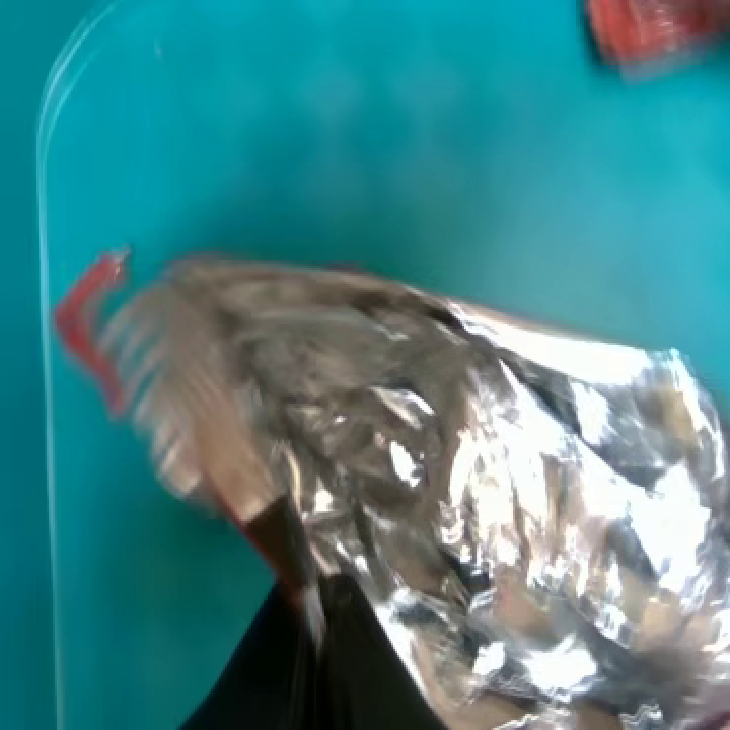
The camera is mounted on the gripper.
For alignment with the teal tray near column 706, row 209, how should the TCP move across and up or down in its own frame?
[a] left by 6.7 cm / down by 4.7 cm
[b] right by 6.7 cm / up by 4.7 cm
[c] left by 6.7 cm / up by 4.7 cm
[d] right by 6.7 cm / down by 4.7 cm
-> [b]
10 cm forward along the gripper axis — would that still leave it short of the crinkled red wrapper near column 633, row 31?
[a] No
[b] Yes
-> [a]
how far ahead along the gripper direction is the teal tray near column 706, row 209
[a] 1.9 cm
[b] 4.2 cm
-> [b]
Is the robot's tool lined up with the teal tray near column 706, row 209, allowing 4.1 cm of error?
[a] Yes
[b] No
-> [b]
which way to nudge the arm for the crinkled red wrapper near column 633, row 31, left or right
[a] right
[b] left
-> [a]
